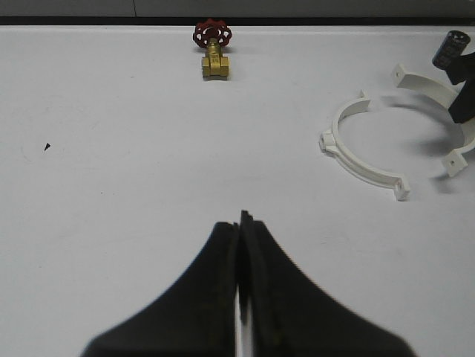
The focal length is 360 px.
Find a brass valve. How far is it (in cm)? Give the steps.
Pixel: (211, 35)
Edges: (212, 20), (212, 75)
Span in pixels = 75 - 20 = 55 px
Actual span ≈ 7.2 cm
Depth = focal length * actual span / span in pixels = 360 * 7.2 / 55 = 47.1 cm
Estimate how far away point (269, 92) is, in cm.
47.3
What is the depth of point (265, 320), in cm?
6.7
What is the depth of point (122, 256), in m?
0.326
